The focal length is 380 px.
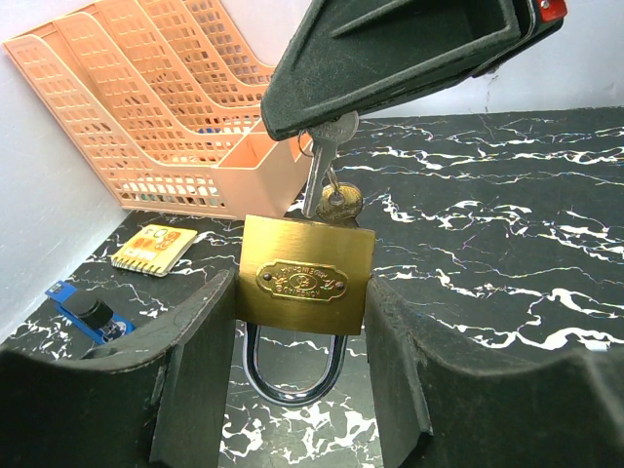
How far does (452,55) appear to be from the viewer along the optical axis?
114 millimetres

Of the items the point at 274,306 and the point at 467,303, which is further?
the point at 467,303

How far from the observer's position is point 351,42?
124 millimetres

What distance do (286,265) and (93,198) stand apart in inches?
22.77

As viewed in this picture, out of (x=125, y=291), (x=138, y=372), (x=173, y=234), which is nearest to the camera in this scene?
(x=138, y=372)

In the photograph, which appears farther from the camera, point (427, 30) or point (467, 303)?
point (467, 303)

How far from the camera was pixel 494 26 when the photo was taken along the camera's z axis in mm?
115

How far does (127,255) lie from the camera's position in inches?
20.70

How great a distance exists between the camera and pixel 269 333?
38.1cm

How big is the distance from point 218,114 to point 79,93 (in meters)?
0.211

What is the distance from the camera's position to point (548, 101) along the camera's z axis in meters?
0.563

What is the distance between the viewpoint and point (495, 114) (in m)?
0.564

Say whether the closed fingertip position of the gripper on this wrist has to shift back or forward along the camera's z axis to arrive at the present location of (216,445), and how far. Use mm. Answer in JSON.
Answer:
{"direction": "back", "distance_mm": 32}

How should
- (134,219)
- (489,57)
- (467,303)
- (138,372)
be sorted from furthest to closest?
(134,219)
(467,303)
(489,57)
(138,372)

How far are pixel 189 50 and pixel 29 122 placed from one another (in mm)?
290

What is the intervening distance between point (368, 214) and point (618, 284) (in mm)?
253

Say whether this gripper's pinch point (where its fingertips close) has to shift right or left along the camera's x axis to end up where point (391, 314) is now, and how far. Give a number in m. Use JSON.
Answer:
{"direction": "right", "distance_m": 0.025}

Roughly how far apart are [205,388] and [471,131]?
1.818 ft

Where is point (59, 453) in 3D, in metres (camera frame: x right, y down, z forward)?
(-0.031, 0.028, 0.048)

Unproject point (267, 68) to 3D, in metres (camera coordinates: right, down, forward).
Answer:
(-0.070, -0.317, 0.720)

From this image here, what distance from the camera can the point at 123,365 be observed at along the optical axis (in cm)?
6.3

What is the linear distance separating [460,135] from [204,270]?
15.93 inches

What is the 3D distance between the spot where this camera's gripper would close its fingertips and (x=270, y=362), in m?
0.232

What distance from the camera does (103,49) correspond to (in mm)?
532

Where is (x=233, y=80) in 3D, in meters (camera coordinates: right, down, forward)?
(-0.126, -0.277, 0.675)

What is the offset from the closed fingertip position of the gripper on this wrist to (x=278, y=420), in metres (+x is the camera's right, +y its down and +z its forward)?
(-0.020, 0.133, 0.165)

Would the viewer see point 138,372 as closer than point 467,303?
Yes
